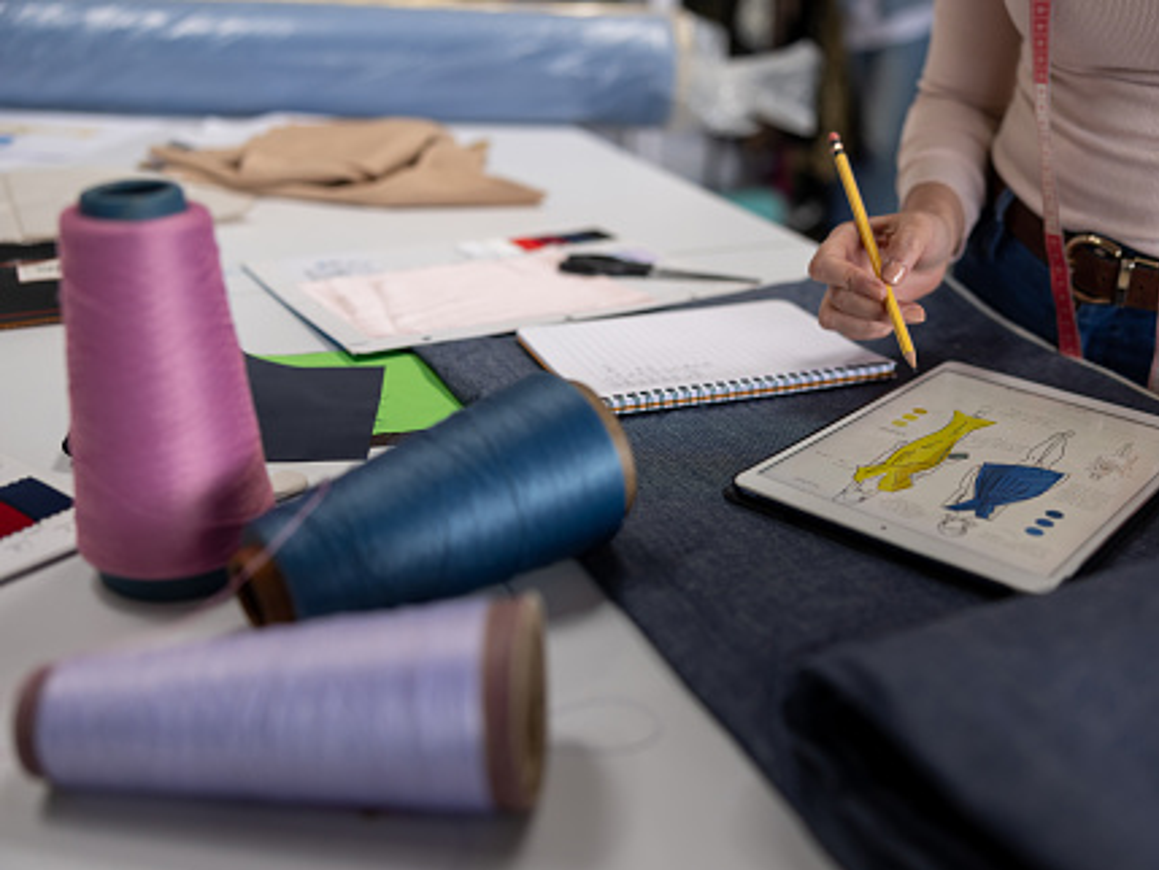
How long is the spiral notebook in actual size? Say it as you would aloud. Twenty-three centimetres.
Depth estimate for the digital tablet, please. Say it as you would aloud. Eighty-eight centimetres.
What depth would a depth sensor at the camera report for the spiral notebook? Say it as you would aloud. One hundred four centimetres.
